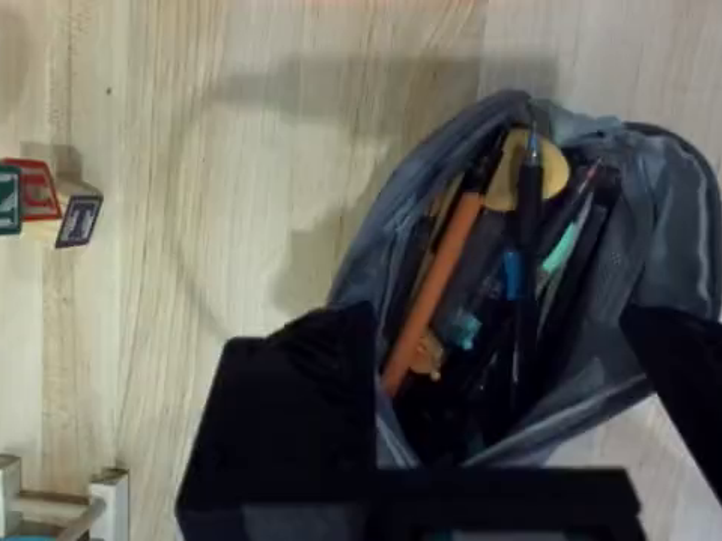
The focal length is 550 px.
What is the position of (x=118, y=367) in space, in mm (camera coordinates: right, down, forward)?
(-139, 56, 318)

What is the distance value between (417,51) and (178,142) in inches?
5.27

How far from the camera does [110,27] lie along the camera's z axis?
0.29 m

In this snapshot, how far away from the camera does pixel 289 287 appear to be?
30.1 centimetres

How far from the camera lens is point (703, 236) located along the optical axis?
218 millimetres

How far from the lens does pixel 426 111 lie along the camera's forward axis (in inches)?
11.01

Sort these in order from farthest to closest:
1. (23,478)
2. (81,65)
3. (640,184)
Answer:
1. (23,478)
2. (81,65)
3. (640,184)

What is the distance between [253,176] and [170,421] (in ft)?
0.49

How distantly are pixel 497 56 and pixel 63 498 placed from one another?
352 mm

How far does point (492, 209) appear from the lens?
9.89 inches

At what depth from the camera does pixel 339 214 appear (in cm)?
29.2

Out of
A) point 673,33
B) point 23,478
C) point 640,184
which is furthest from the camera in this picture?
point 23,478

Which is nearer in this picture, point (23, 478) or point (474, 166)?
point (474, 166)

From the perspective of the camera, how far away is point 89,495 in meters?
0.33

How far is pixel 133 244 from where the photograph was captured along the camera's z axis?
1.004 ft

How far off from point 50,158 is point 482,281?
0.24m

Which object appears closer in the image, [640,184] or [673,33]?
[640,184]

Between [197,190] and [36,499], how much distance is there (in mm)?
210

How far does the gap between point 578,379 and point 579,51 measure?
0.16 meters

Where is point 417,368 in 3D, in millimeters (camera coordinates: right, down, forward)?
(28, 48, 266)

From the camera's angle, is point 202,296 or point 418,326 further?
point 202,296

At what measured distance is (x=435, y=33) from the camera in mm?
274

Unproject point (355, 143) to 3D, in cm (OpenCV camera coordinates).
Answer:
(-0.3, -6.6, 28.6)
